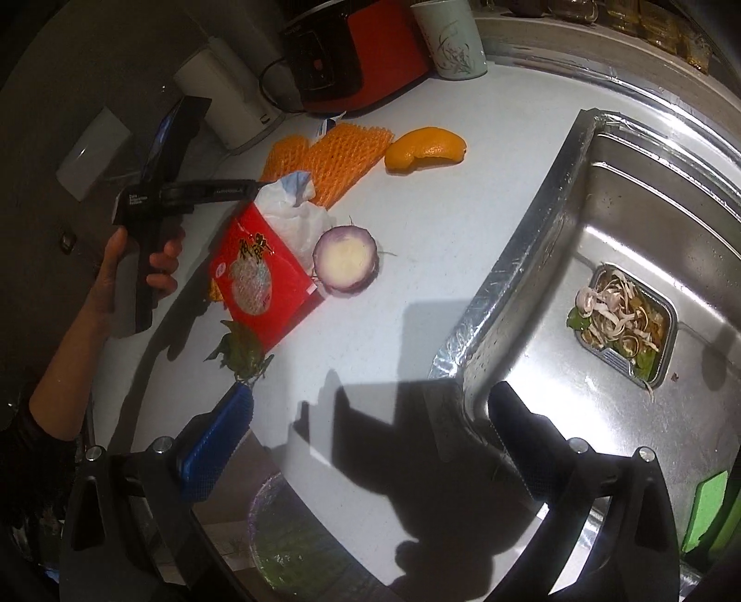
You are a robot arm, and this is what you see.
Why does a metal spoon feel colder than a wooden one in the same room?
Metal conducts heat away from your hand faster than wood does.

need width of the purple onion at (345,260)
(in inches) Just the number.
1.8

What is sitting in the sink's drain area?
It is a rectangular strainer basket holding food scraps.

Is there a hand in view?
Yes, on the left.

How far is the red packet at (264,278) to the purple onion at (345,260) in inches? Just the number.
2.9

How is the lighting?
Uneven, with bright areas and strong dark shadows.

